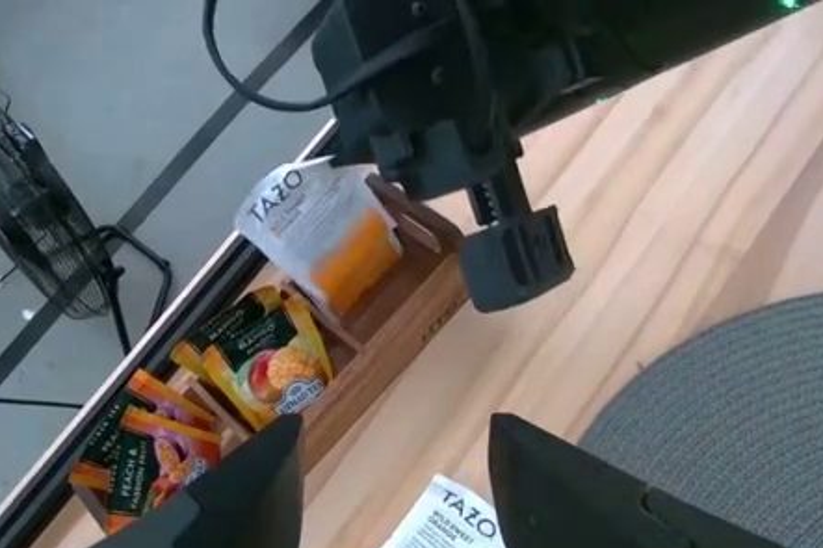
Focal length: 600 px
How far from the tips of my gripper is the wooden tray at pixel (379,337)?
8.4 in

